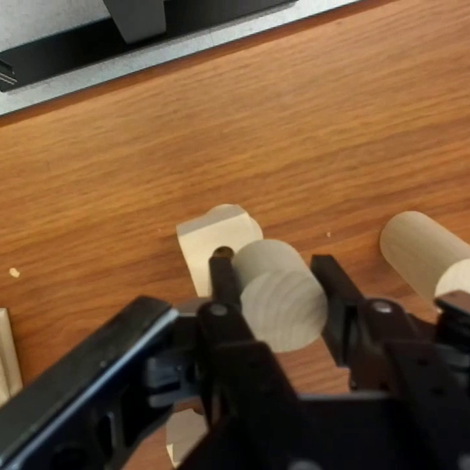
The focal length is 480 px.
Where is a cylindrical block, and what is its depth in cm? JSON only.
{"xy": [442, 266], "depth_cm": 20.1}
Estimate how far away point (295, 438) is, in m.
0.08
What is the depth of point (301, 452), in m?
0.07
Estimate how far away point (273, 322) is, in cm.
15.4
